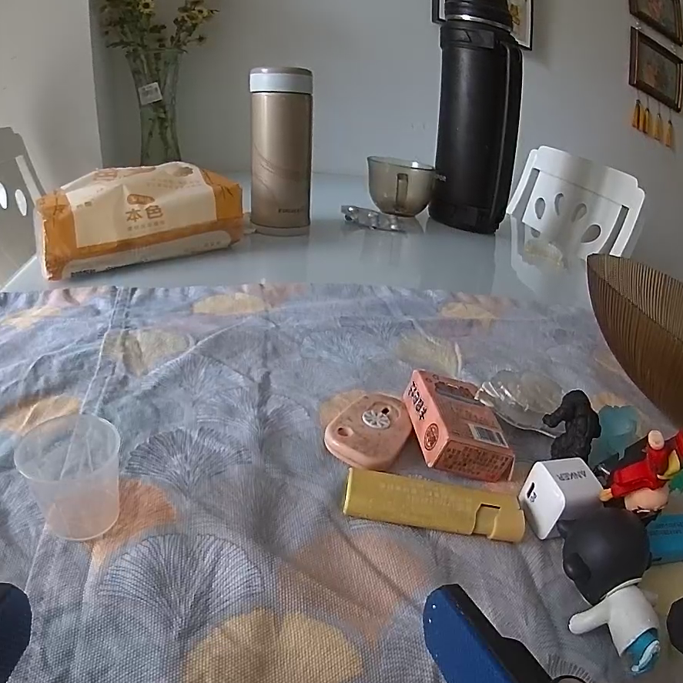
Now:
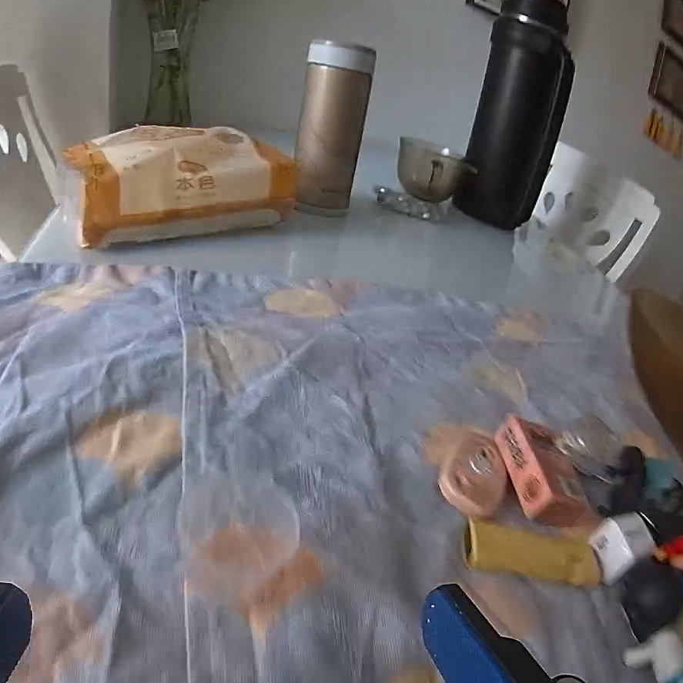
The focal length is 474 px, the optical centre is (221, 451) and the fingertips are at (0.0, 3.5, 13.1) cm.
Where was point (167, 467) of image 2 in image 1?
[63, 435]
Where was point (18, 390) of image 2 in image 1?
out of view
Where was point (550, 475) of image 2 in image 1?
[454, 420]
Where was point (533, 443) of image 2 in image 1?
[436, 392]
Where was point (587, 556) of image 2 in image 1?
[507, 505]
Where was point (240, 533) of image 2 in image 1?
[107, 481]
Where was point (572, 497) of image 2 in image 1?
[485, 442]
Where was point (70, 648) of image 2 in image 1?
out of view
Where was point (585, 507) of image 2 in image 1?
[505, 453]
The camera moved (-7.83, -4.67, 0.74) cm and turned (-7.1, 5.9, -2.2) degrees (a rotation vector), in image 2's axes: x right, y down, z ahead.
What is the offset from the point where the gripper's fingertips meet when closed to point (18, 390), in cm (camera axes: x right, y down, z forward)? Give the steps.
Match in image 1: out of view, so can't triangulate
Estimated depth ≈ 23.1 cm
Right of the camera ≈ -10.6 cm
Down from the camera ≈ -3.2 cm
Offset = (right, down, depth) - fingertips = (-10.6, -3.2, 23.1) - (0.0, 3.5, 13.1) = (-10.6, -6.7, 10.0) cm
Is that point where the fingertips would close? no
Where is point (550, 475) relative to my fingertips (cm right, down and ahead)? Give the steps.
Match in image 1: (454, 420)
Lens distortion: too large to triangulate
Estimated depth ≈ 19.3 cm
Right of the camera ≈ 16.3 cm
Down from the camera ≈ 1.2 cm
Offset = (right, down, depth) - fingertips = (16.3, 1.2, 19.3) - (0.0, 3.5, 13.1) = (16.3, -2.3, 6.2) cm
Is that point where the fingertips would close? no
